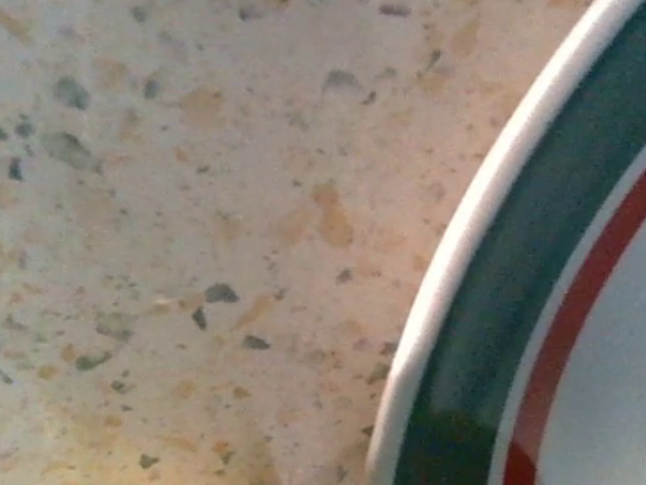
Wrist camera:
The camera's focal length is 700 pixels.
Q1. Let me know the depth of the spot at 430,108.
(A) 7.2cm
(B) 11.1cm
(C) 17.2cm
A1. (A) 7.2cm

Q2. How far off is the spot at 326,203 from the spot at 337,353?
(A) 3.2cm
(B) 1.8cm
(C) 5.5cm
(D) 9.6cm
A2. (B) 1.8cm

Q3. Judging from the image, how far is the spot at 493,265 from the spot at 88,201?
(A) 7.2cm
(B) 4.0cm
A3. (B) 4.0cm

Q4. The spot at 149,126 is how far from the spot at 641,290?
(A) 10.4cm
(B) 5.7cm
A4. (B) 5.7cm

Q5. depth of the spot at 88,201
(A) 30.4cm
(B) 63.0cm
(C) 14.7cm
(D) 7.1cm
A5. (D) 7.1cm

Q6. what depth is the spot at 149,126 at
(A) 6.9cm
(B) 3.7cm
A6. (A) 6.9cm

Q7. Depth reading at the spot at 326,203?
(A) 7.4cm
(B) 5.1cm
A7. (A) 7.4cm

